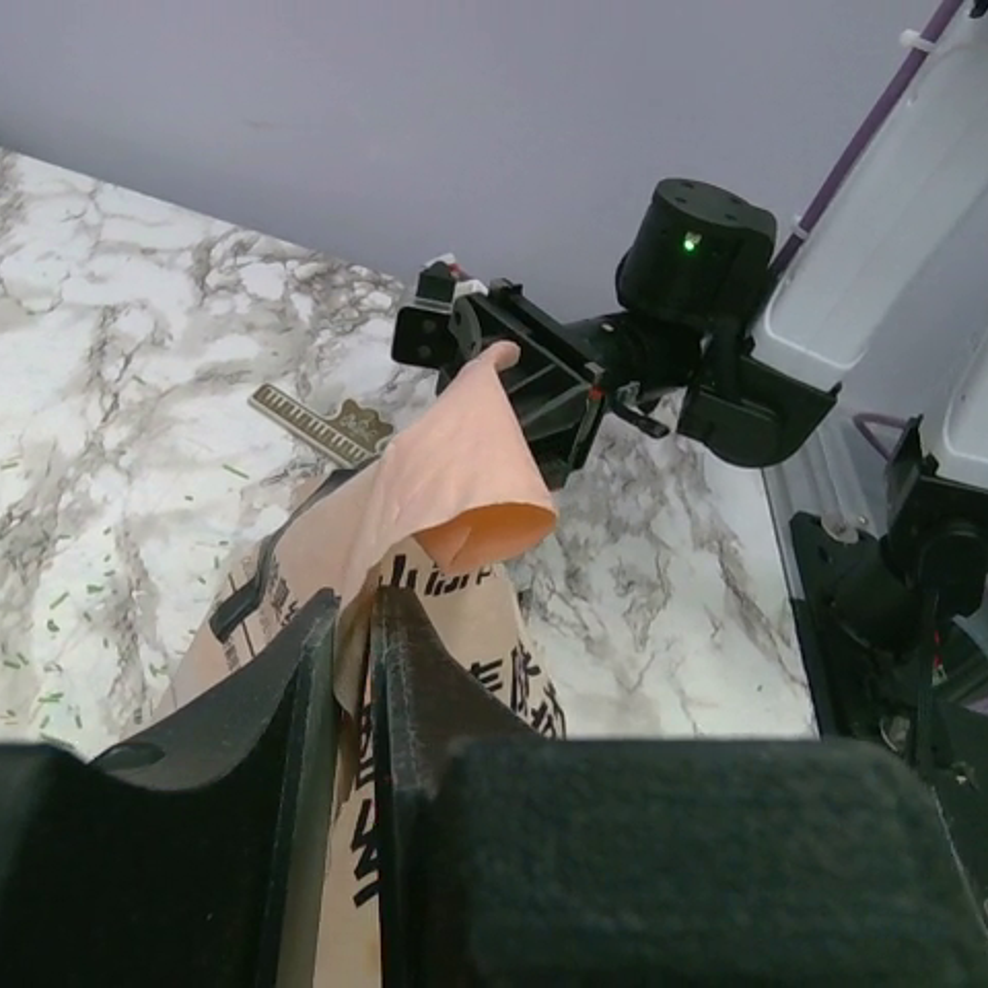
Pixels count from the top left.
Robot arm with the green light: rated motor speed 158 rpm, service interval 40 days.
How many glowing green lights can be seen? There is one glowing green light.
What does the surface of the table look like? It is white with grey and brownish marble-like veins.
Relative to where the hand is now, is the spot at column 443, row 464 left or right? Right.
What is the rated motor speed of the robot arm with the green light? 158 rpm
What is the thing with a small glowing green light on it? Part of a black robot arm
